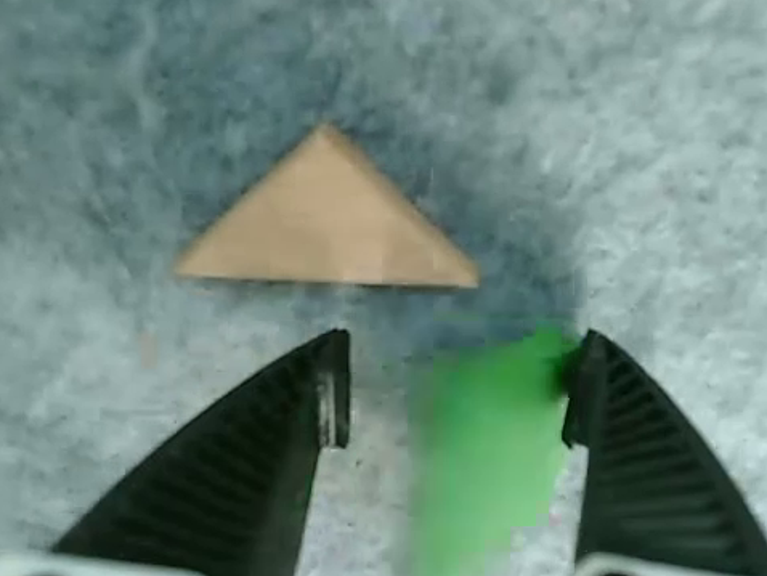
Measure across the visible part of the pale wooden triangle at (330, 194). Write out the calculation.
True span ≈ 2.4 cm
Edge pixels: (327, 281), (333, 129)
Span in pixels = √((333 - 327)² + (281 - 129)²) = 152 px
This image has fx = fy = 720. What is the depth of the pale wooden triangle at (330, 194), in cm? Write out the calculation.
Distance = focal length · true span / span in pixels = 720 · 2.4 / 152 = 11.4 cm
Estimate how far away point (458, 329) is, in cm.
12.5
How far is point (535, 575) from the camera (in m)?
0.148
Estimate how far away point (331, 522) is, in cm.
14.4
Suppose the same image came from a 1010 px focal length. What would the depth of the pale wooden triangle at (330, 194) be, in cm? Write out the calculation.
Distance = focal length · true span / span in pixels = 1010 · 2.4 / 152 = 15.9 cm
